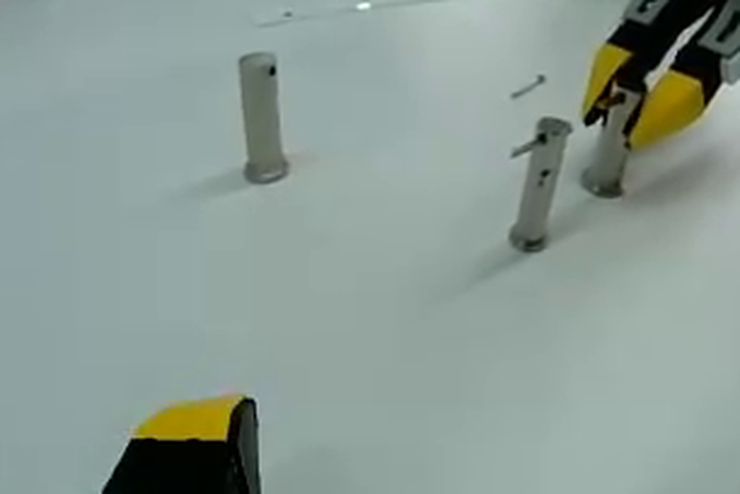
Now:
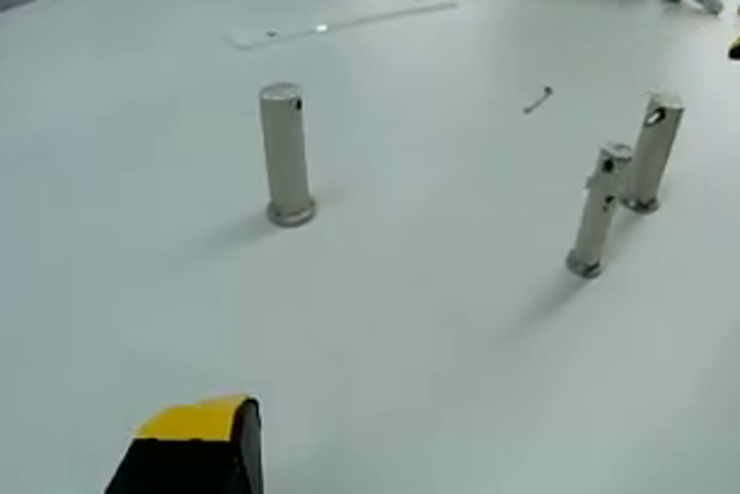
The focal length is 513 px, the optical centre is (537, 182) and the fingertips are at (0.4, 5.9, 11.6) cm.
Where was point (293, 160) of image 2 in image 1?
[267, 122]
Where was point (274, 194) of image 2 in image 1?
[250, 154]
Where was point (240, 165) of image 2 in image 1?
[228, 128]
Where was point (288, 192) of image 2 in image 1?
[262, 151]
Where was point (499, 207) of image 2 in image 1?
[461, 180]
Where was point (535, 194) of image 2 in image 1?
[499, 172]
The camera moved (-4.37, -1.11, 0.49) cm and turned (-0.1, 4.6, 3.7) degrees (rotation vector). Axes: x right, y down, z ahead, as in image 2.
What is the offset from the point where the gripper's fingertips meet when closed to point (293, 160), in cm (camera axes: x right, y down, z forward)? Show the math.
In image 1: (267, 122)
Lens distortion: too large to triangulate
Depth by eye ~ 21.1 cm
Right of the camera ~ -10.9 cm
Down from the camera ~ -1.0 cm
From the fingertips = (right, down, depth) - fingertips = (-10.9, -1.0, 21.1) - (0.4, 5.9, 11.6) = (-11.3, -6.9, 9.5) cm
Between the fingers? no
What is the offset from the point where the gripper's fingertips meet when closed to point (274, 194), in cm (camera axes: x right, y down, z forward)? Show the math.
In image 1: (250, 154)
Lens distortion: too large to triangulate
Depth by eye ~ 21.7 cm
Right of the camera ~ -12.3 cm
Down from the camera ~ 0.6 cm
From the fingertips = (right, down, depth) - fingertips = (-12.3, 0.6, 21.7) - (0.4, 5.9, 11.6) = (-12.7, -5.3, 10.1) cm
Between the fingers? no
